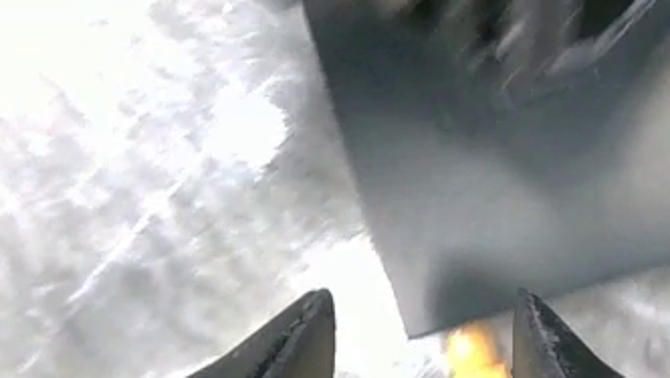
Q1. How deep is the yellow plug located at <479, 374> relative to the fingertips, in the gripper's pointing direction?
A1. Close to 14 mm.

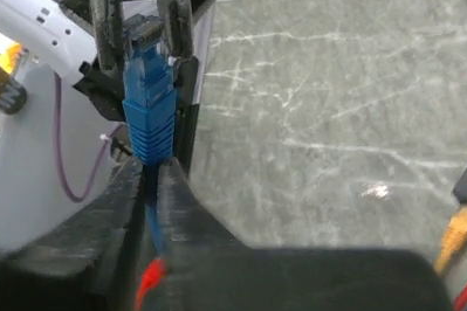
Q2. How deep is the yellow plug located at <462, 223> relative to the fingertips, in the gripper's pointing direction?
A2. Close to 58 mm.

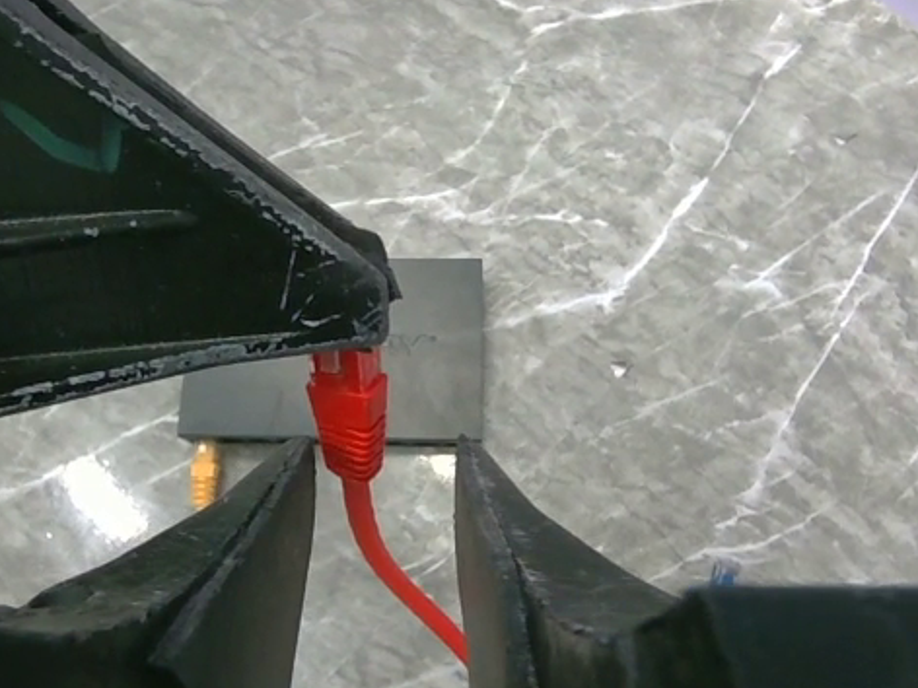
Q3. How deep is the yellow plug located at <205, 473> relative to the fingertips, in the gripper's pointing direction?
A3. Close to 131 mm.

